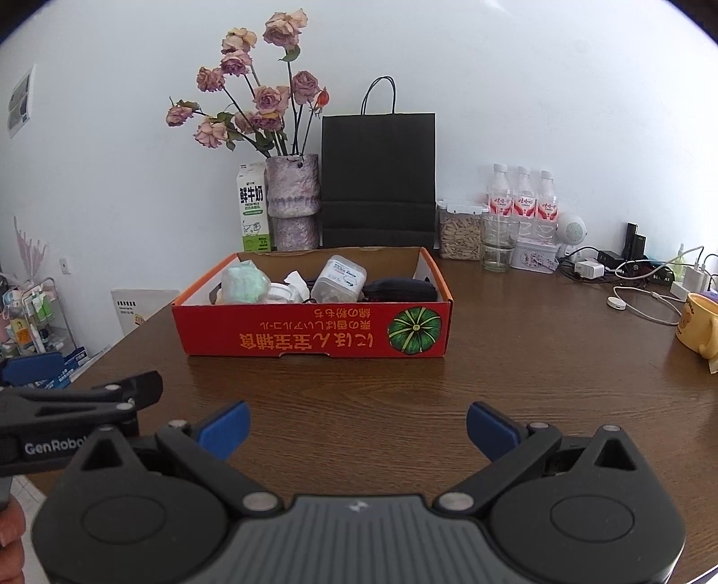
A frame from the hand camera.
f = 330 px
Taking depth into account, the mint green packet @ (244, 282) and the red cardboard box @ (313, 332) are 4 inches apart.
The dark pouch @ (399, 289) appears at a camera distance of 16 inches.
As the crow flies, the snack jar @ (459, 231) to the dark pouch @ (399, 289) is 15 inches.
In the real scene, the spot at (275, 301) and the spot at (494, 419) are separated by 14 inches, point to point.
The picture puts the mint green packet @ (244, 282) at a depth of 14 inches.
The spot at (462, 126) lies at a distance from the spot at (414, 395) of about 27 inches.
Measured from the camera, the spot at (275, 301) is 17 inches away.
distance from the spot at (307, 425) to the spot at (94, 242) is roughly 54 inches
